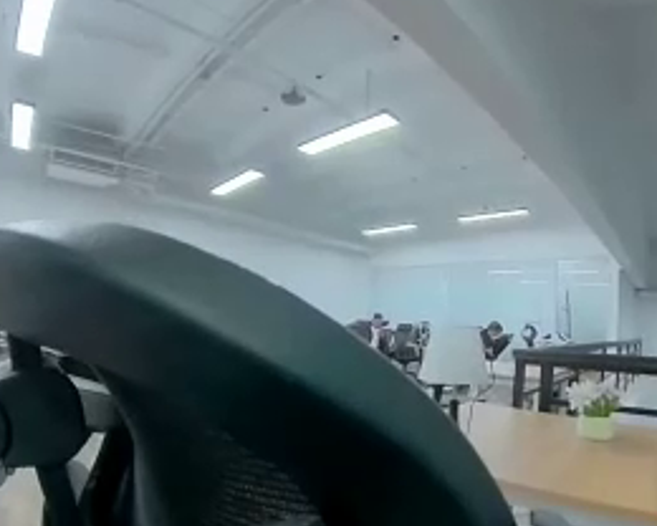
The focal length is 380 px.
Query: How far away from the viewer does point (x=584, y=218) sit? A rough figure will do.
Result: around 113 inches
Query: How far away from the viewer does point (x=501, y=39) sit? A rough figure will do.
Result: around 54 inches
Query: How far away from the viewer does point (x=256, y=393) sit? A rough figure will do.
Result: around 3 inches
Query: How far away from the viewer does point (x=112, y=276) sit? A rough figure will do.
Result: around 3 inches
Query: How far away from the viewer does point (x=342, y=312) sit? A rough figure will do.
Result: around 291 inches
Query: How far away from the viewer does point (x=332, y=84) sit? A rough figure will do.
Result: around 154 inches
